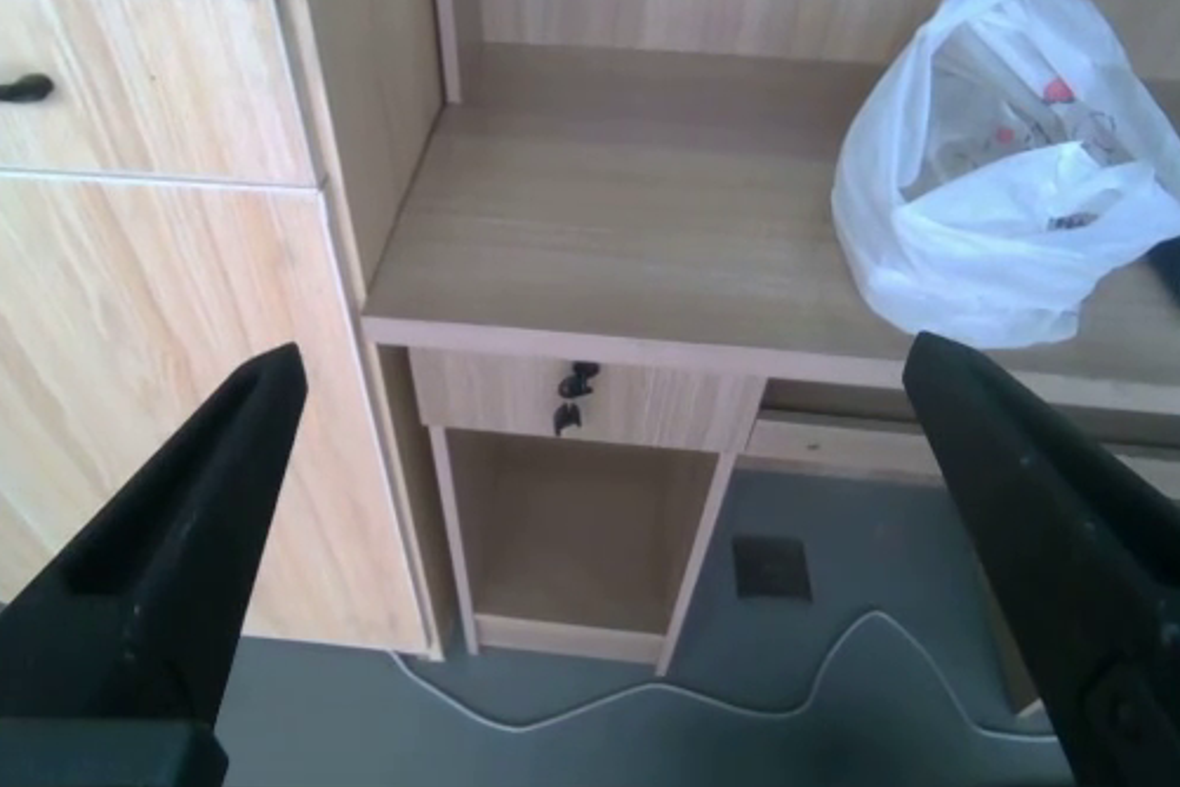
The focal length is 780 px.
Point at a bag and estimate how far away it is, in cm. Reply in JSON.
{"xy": [1013, 184], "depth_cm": 46.8}
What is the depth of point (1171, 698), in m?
0.07
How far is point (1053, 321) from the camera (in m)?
0.54
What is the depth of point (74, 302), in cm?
57.3
